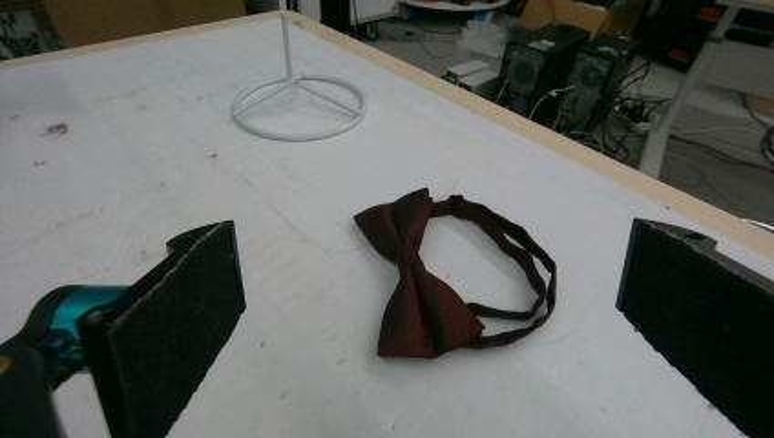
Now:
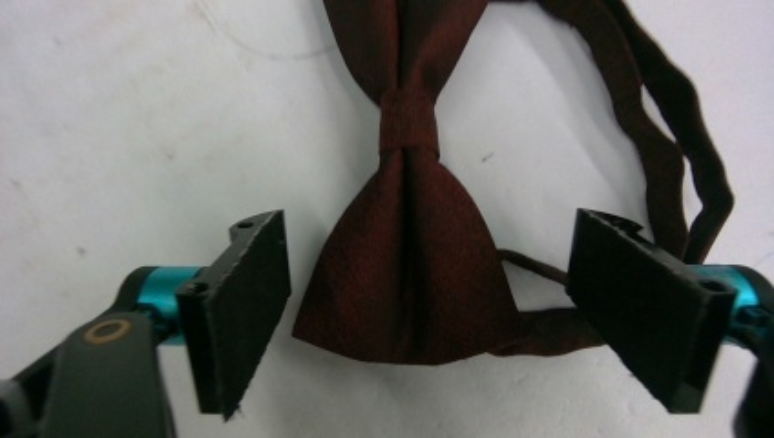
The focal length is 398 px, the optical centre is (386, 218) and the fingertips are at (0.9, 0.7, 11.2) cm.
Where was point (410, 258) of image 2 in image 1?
[425, 309]
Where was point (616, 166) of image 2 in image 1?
[511, 270]
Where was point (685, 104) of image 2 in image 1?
[523, 235]
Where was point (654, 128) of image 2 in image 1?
[515, 247]
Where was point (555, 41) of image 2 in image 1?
[465, 227]
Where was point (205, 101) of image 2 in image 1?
[312, 273]
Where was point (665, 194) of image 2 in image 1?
[532, 271]
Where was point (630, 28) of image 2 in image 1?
[492, 215]
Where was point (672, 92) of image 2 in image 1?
[516, 232]
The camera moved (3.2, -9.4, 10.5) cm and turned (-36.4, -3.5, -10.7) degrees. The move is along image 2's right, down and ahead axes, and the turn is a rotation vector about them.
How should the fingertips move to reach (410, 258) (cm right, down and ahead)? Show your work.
Match in image 1: (425, 309)
Lens distortion: small
Corrected for the turn = (425, 309) rotated by (36.4, 3.5, 10.7) degrees = (460, 55)
Parallax in y = 55 - 258 = -203 px
Pixels from centre = 55 - 218 = -163 px
Depth = (focal length * move down - pixels from centre * move ahead) / parallax = (398 * (-9.4) - (-163) * 10.5) / (-203) = (-3741.2 - (-1711.5)) / (-203) = -2029.7 / (-203) = 10.0 cm
Right of the camera = (x - centre x) * depth / focal length = (410 - 386) * 10.0 / 398 = 0.6 cm
Down from the camera = (y - centre y) * depth / focal length = (258 - 218) * 10.0 / 398 = 1.0 cm
From the fingertips = (right, down, depth) - fingertips = (0.6, 1.0, 10.0) - (0.9, 0.7, 11.2) = (-0.3, 0.3, -1.2) cm
Would closing now pinch that exact spot? yes
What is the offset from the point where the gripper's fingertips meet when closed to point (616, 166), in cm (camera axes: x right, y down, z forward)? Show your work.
Match in image 1: (511, 270)
Lens distortion: small
Corrected for the turn = (511, 270) rotated by (36.4, 3.5, 10.7) degrees = (567, 28)
Parallax in y = 28 - 166 = -138 px
Pixels from centre = 28 - 218 = -190 px
Depth = (focal length * move down - pixels from centre * move ahead) / parallax = (398 * (-9.4) - (-190) * 10.5) / (-138) = (-3741.2 - (-1995)) / (-138) = -1746.2 / (-138) = 12.7 cm
Right of the camera = (x - centre x) * depth / focal length = (616 - 386) * 12.7 / 398 = 7.3 cm
Down from the camera = (y - centre y) * depth / focal length = (166 - 218) * 12.7 / 398 = -1.7 cm
From the fingertips = (right, down, depth) - fingertips = (7.3, -1.7, 12.7) - (0.9, 0.7, 11.2) = (6.4, -2.4, 1.5) cm
Would closing now pinch that exact spot? no
